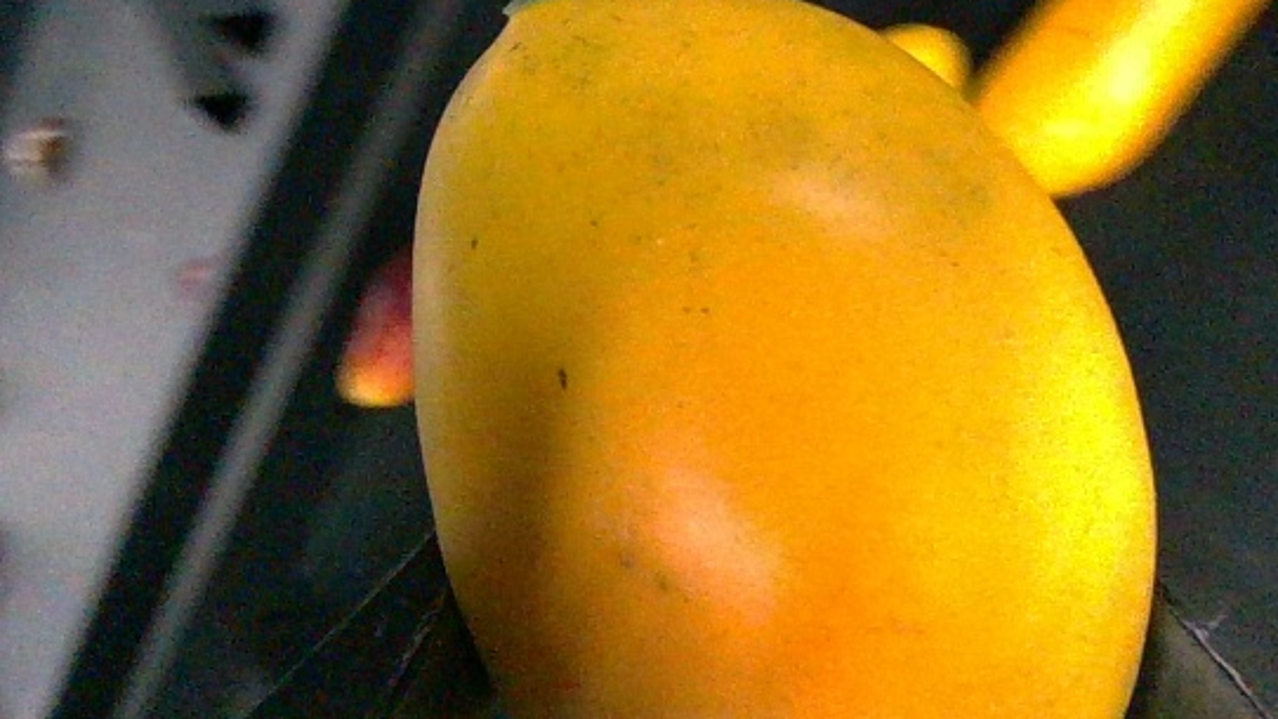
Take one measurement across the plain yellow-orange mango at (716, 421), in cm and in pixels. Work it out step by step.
Physical size ≈ 6.0 cm
Edge pixels: (420, 421), (1140, 421)
Apparent size = 1140 - 420 = 720 px
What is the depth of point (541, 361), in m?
0.070
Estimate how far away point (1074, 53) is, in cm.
35.2
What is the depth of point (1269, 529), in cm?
35.0
